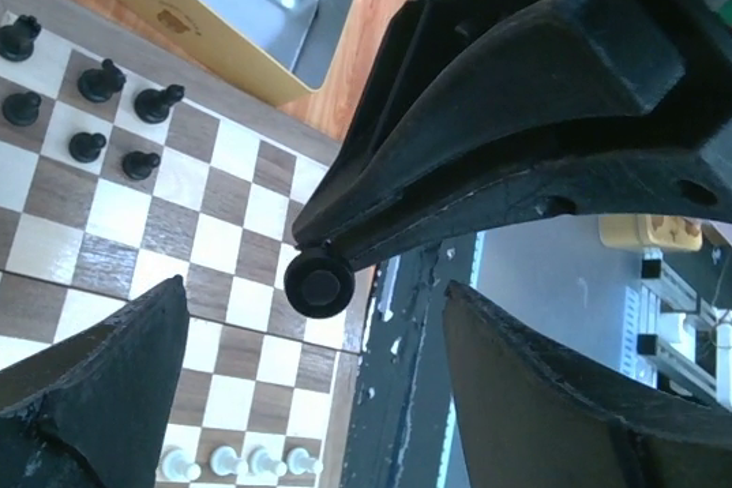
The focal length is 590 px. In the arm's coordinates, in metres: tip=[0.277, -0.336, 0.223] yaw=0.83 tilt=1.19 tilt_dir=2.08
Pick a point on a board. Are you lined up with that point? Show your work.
Board: at (22, 240)
Going straight down, the gripper lands at: (290, 293)
Offset right in the image ≈ -0.030 m
Offset up in the image ≈ 0.032 m
Image right, in the arm's axes = (cos(yaw), sin(yaw)) = (cos(0.83), sin(0.83)) = (0.675, 0.738)
Image up, in the arm's axes = (-sin(yaw), cos(yaw)) = (-0.738, 0.675)
Move = offset right × image right + offset up × image up = -0.030 × (0.675, 0.738) + 0.032 × (-0.738, 0.675) = (-0.044, -0.001) m
Target = tip + move = (0.277, -0.336) + (-0.044, -0.001) = (0.233, -0.337) m
Length of the move = √((-0.044)² + (-0.001)²) = 0.044 m
Lined up (within 0.02 m)? 0.044 ≥ 0.02, so no
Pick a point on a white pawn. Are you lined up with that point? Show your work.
White pawn: at (303, 462)
Going straight down, the gripper lands at: (290, 293)
Offset right in the image ≈ 0.140 m
Offset up in the image ≈ -0.088 m
Image right, in the arm's axes = (cos(yaw), sin(yaw)) = (cos(0.83), sin(0.83)) = (0.675, 0.738)
Image up, in the arm's axes = (-sin(yaw), cos(yaw)) = (-0.738, 0.675)
Move = offset right × image right + offset up × image up = 0.140 × (0.675, 0.738) + (-0.088) × (-0.738, 0.675) = (0.159, 0.044) m
Target = tip + move = (0.277, -0.336) + (0.159, 0.044) = (0.436, -0.292) m
Length of the move = √(0.159² + 0.044²) = 0.165 m
Lined up (within 0.02 m)? 0.165 ≥ 0.02, so no
